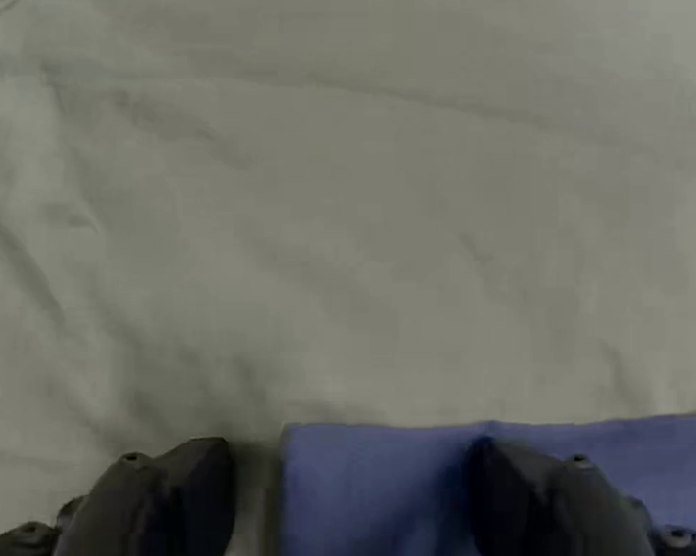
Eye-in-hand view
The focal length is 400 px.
The spot at (266, 152) or the spot at (92, 315): which one is farther away from the camera?
The spot at (266, 152)
The spot at (29, 350) or the spot at (549, 119): which one is farther away from the camera?
The spot at (549, 119)
What depth does the camera see the spot at (209, 73) at?
15.2 centimetres
